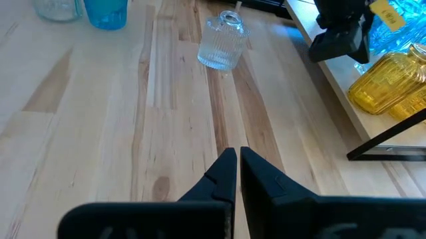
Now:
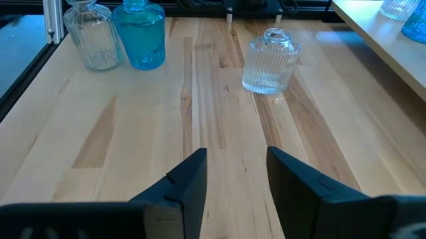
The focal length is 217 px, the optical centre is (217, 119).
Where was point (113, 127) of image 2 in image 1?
[68, 78]
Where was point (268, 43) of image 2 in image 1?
[224, 24]
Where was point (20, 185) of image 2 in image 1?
out of view
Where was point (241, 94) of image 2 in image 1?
[196, 66]
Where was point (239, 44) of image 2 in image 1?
[199, 22]
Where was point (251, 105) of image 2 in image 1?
[203, 76]
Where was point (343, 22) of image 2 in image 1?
[291, 19]
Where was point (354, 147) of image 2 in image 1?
[280, 120]
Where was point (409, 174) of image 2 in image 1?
[313, 143]
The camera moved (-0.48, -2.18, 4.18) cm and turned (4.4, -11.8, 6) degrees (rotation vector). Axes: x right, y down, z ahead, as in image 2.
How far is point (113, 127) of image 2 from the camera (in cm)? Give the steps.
Same point in image 1: (68, 78)
Lens distortion: small
With the camera's turn undone = (68, 78) rotated by (-4.4, 11.8, -6) degrees = (125, 110)
Parallax in y = 110 − 127 = -17 px
Pixels from centre = 110 − 119 = -9 px
Depth = (focal length × move down − pixels from centre × move ahead) / parallax = (217 × (-2.18) − (-9) × 4.18) / (-17) = (-473.06 − (-37.62)) / (-17) = -435.44 / (-17) = 25.6 cm
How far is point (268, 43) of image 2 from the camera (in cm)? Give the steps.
Same point in image 1: (224, 24)
Lens distortion: small
With the camera's turn undone = (224, 24) rotated by (-4.4, 11.8, -6) degrees = (260, 39)
Parallax in x = 260 − 268 = -8 px, too small to triangulate
Depth by eye ≈ 27.0 cm
